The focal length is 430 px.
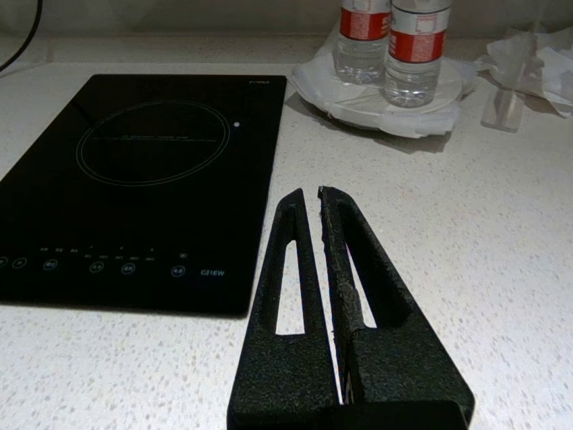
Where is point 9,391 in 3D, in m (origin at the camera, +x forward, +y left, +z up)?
(0.318, 0.206, -0.130)

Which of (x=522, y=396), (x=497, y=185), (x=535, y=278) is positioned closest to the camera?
(x=522, y=396)

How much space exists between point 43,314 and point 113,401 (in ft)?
0.360

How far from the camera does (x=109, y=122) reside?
1.889 ft

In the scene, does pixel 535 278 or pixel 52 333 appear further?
pixel 535 278

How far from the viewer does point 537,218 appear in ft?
1.437

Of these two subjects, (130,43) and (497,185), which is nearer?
(497,185)

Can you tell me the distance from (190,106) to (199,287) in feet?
1.035

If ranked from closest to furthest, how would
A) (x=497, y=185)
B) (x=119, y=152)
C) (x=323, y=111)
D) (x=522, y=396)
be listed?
(x=522, y=396)
(x=497, y=185)
(x=119, y=152)
(x=323, y=111)

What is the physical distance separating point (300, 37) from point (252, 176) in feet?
1.031

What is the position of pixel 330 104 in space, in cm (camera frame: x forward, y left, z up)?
(53.9, -5.5, 13.8)

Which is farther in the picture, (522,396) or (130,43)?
(130,43)

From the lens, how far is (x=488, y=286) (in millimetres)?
378

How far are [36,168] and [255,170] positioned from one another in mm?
261

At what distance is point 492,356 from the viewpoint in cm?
33.2

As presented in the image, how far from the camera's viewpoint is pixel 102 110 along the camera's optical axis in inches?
23.64

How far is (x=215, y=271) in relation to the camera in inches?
15.33

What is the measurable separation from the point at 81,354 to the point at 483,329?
1.052 feet

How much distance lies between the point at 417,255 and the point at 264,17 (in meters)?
0.462

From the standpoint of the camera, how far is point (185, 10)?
2.208 ft

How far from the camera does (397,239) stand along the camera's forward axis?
0.419 m

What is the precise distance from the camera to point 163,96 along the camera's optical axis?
0.623 metres

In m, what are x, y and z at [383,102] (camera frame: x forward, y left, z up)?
(0.547, -0.122, 0.143)
